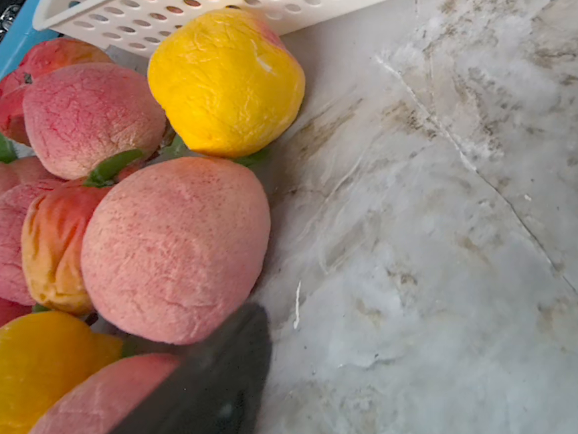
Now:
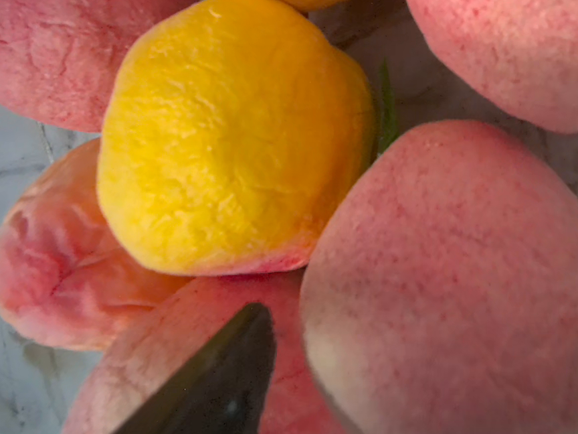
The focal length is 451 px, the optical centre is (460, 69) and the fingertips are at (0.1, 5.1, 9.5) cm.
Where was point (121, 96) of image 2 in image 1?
out of view
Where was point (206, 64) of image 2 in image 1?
out of view
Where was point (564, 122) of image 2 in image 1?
[185, 338]
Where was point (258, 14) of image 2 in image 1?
[34, 321]
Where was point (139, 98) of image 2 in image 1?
out of view
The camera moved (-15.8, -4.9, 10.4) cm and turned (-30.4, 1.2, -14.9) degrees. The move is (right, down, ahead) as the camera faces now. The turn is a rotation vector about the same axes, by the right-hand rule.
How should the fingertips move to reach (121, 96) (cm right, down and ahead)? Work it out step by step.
Match in image 1: out of view, so can't triangulate
Depth by eye: about 10.4 cm
Right of the camera = (x - centre x) * depth / focal length = (121 - 460) * 10.4 / 451 = -7.8 cm
Down from the camera = (y - centre y) * depth / focal length = (96 - 69) * 10.4 / 451 = 0.6 cm
Offset = (right, down, depth) - fingertips = (-7.8, 0.6, 10.4) - (0.1, 5.1, 9.5) = (-7.9, -4.5, 0.9) cm
Would the fingertips close on that exact spot? no
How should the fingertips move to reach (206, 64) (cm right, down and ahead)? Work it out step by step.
Match in image 1: out of view, so can't triangulate
Depth by eye: about 10.1 cm
Right of the camera = (x - centre x) * depth / focal length = (206 - 460) * 10.1 / 451 = -5.7 cm
Down from the camera = (y - centre y) * depth / focal length = (64 - 69) * 10.1 / 451 = -0.1 cm
Offset = (right, down, depth) - fingertips = (-5.7, -0.1, 10.1) - (0.1, 5.1, 9.5) = (-5.8, -5.2, 0.6) cm
Would the fingertips close on that exact spot? no
